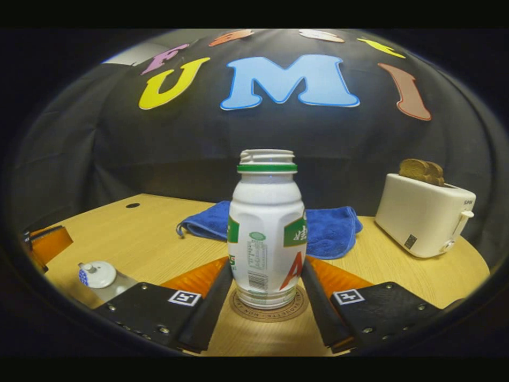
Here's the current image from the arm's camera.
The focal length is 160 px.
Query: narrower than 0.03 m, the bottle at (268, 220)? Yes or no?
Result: No
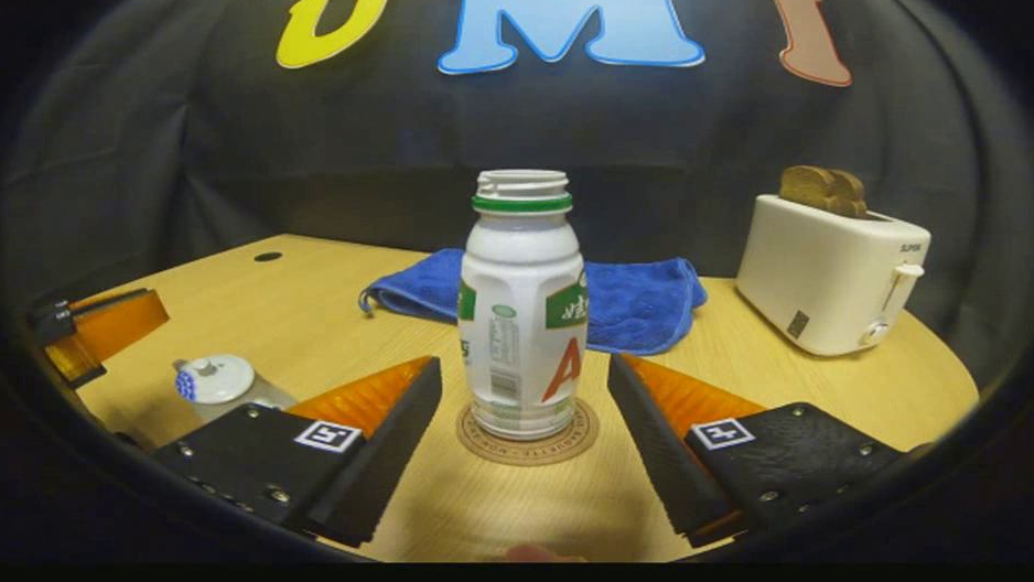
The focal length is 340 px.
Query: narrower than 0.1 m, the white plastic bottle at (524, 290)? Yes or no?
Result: Yes
